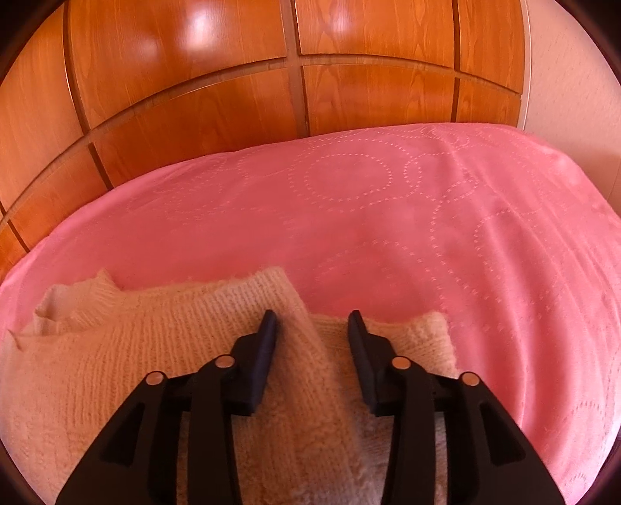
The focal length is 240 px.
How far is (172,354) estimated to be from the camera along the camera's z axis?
0.337 feet

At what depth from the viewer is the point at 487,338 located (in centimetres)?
10.1

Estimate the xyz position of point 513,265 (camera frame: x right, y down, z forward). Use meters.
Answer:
(0.155, 0.005, 0.131)

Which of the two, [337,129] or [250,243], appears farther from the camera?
[337,129]

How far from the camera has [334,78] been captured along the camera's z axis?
321 millimetres

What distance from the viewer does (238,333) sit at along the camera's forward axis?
0.361 ft

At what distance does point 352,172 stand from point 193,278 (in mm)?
185

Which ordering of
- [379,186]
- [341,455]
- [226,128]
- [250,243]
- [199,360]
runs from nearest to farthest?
[341,455] → [199,360] → [250,243] → [379,186] → [226,128]

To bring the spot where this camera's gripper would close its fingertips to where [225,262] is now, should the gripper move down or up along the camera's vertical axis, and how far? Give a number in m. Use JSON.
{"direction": "up", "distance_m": 0.034}

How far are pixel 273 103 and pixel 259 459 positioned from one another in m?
0.42

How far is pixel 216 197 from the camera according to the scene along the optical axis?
0.23 metres

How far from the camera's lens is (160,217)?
0.22 m

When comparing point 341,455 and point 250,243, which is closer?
point 341,455

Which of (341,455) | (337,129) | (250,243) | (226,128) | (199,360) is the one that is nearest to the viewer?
(341,455)

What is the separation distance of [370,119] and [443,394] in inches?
18.14

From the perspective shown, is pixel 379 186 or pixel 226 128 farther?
pixel 226 128

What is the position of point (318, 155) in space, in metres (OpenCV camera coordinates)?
(0.012, -0.128, 0.276)

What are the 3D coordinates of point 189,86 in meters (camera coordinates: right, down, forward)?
(-0.183, -0.265, 0.262)

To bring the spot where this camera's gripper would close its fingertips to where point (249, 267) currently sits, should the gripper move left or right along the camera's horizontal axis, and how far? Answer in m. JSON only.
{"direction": "left", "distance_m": 0.043}

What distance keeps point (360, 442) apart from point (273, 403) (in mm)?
41

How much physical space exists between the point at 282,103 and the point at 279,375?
1.278ft

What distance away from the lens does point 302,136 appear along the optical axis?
0.39 meters

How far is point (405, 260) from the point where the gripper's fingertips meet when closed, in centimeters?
7.6

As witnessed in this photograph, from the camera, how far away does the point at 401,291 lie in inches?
5.31

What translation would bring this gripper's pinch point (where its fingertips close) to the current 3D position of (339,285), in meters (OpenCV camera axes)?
(0.018, -0.020, 0.017)

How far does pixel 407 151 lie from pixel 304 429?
1.022ft

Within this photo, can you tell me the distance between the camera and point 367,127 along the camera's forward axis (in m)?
0.40
